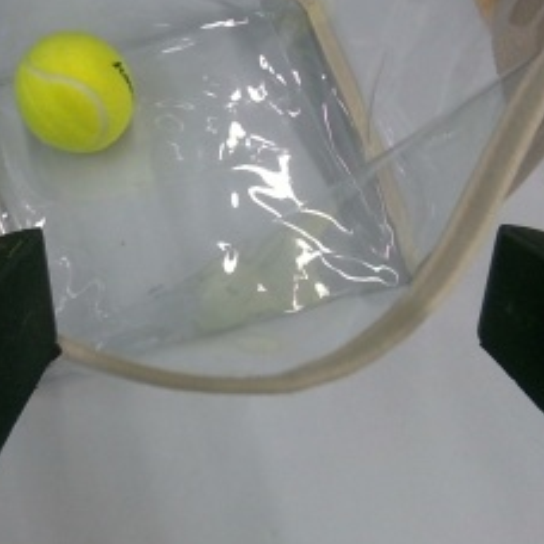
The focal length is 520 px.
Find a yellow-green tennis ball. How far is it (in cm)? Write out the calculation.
Location: (72, 79)
Edge pixels: (73, 32), (73, 151)
Apparent span = 151 - 32 = 119 px
Physical span ≈ 6.7 cm
Depth = focal length * physical span / apparent span = 520 * 6.7 / 119 = 29.3 cm
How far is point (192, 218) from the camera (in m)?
0.322
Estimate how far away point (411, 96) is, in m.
0.338
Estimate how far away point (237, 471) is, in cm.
29.5
